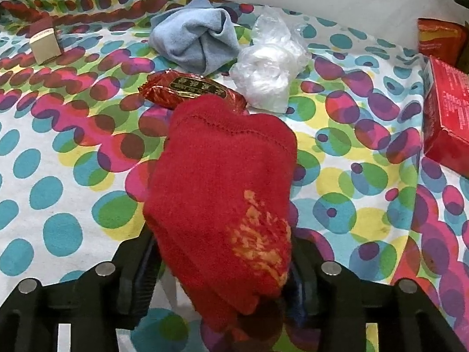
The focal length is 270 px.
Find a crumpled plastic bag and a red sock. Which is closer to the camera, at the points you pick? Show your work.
Crumpled plastic bag: pixel (271, 64), depth ~ 16.2 cm
Red sock: pixel (222, 183), depth ~ 9.1 cm
Comparison: 9.1 < 16.2
Closer to the camera: red sock
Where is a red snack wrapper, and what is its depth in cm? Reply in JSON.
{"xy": [191, 88], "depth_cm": 16.3}
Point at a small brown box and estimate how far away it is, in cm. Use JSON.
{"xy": [43, 42], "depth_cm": 21.6}
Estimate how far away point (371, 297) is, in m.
0.065
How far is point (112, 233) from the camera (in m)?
0.125
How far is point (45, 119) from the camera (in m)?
0.177
